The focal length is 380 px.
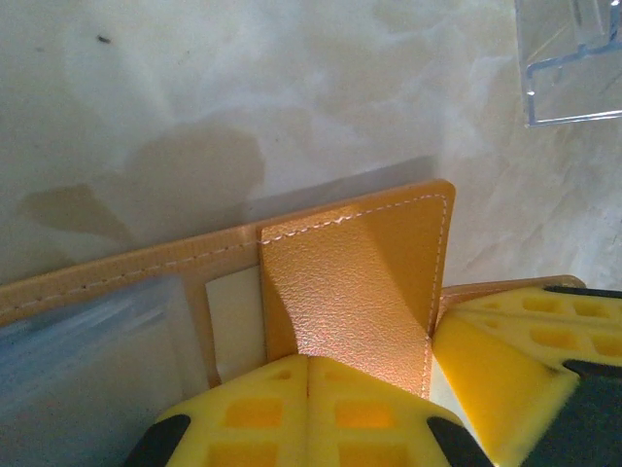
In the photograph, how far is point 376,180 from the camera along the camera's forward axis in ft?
0.315

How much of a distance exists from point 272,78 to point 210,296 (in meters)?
0.043

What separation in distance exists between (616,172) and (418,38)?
17.7cm

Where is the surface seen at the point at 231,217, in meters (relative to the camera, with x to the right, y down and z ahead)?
(-0.014, -0.004, 0.075)

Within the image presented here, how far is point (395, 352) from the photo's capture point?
0.110 m

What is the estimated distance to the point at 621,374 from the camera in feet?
0.260

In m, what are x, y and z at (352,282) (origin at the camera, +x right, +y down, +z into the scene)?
(0.012, 0.011, 0.093)

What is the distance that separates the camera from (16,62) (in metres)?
0.050

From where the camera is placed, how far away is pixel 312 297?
87mm

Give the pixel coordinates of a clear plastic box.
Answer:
[573,58]

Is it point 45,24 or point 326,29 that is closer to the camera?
point 45,24

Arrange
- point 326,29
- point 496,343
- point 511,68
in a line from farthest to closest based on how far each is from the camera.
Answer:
1. point 511,68
2. point 496,343
3. point 326,29

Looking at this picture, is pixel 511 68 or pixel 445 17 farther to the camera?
pixel 511 68

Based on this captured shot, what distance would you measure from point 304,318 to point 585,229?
0.603 ft

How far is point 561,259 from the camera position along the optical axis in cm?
18.7

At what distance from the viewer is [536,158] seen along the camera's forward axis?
0.143m

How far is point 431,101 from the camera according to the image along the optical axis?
0.100 metres

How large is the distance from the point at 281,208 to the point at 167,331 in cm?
3.3

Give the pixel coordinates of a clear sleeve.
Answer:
(87, 360)
